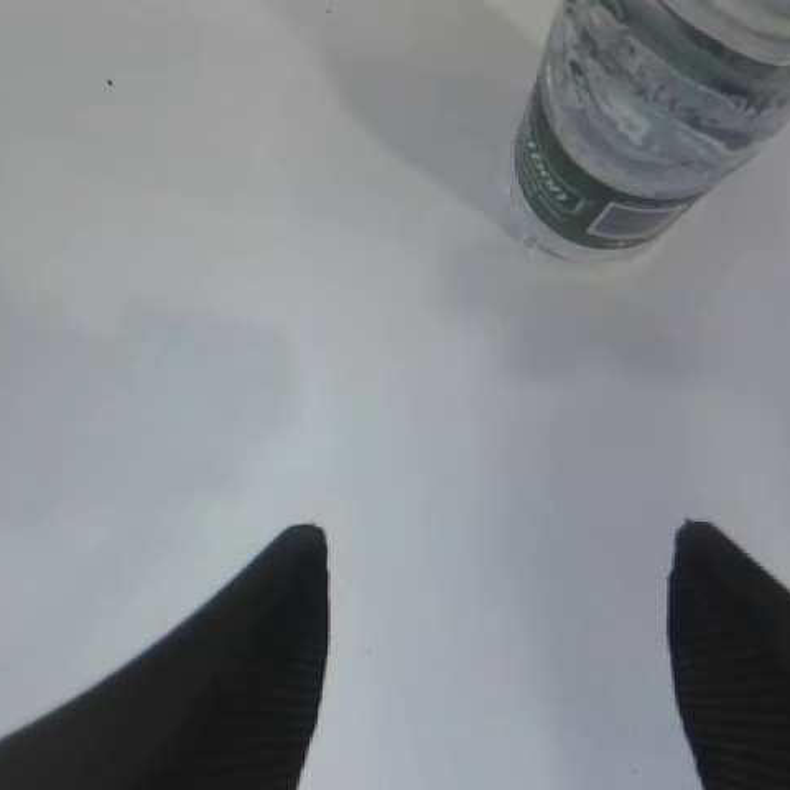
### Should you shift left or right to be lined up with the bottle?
right

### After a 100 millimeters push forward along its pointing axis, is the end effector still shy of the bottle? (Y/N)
N

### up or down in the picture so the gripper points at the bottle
up

